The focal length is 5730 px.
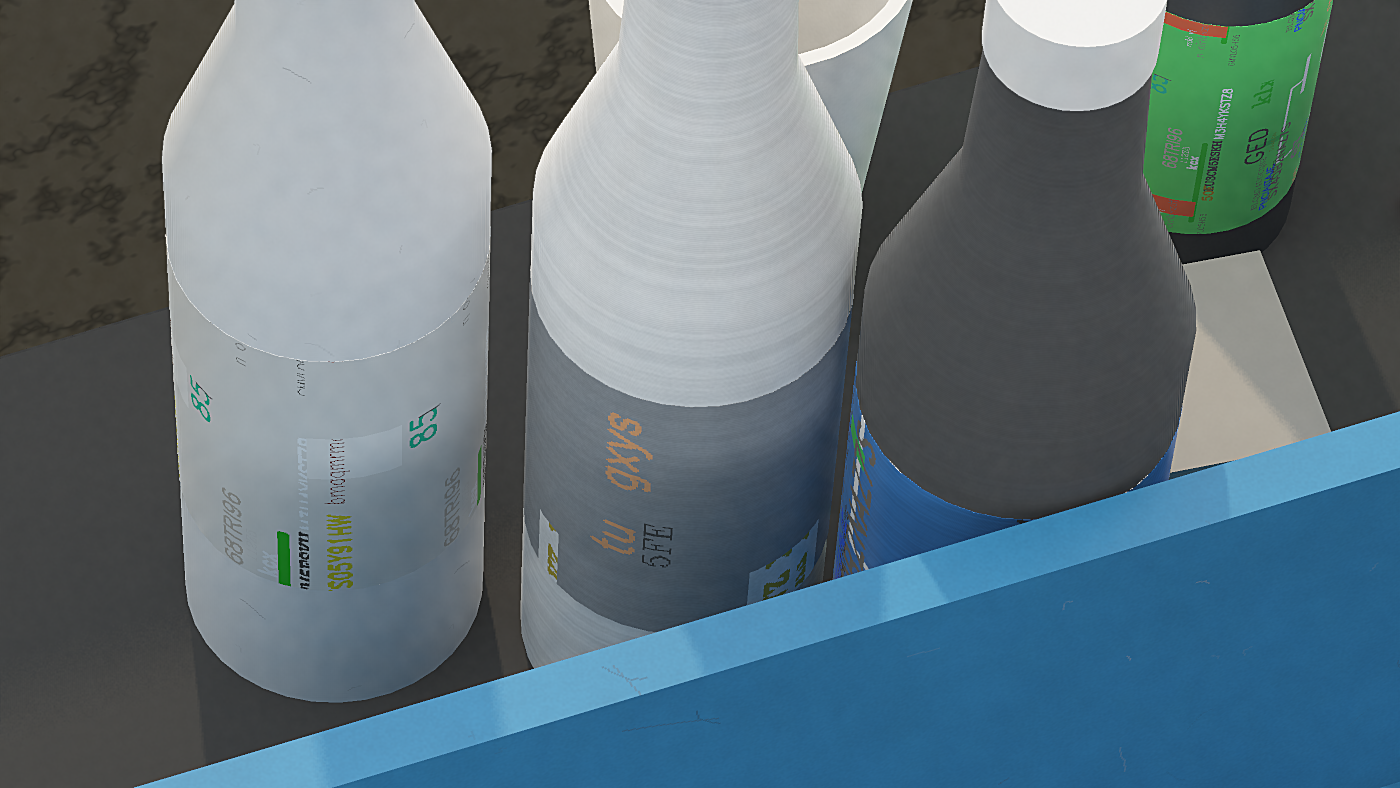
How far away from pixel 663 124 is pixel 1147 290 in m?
0.090

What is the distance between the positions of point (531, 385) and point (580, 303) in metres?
0.049

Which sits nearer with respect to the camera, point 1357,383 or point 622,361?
point 622,361

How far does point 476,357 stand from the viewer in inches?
42.35

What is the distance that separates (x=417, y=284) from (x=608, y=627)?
103mm

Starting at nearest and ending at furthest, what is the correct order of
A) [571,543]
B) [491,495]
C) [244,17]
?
[244,17], [571,543], [491,495]

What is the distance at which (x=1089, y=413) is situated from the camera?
1.010m

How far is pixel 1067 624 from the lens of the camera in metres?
1.035

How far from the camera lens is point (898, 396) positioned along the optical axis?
1020 mm

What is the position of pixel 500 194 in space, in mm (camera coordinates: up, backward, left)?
(58, -1665, 58)

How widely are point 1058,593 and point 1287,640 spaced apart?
6.5cm

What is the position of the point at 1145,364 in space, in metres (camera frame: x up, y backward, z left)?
(0.005, -1.011, -0.079)

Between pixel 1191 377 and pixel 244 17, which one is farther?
pixel 1191 377

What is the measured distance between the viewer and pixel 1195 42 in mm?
1147

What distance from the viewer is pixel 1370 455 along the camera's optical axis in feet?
3.399

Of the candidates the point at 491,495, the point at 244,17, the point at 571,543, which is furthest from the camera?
the point at 491,495

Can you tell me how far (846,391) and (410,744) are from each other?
0.221m

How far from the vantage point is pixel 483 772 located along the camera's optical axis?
1.000 meters

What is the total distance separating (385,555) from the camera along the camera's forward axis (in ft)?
3.607

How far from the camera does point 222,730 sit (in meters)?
1.133

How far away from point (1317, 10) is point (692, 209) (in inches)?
7.68

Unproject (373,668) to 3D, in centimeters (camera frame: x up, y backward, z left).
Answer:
(-5.4, -113.0, 6.4)
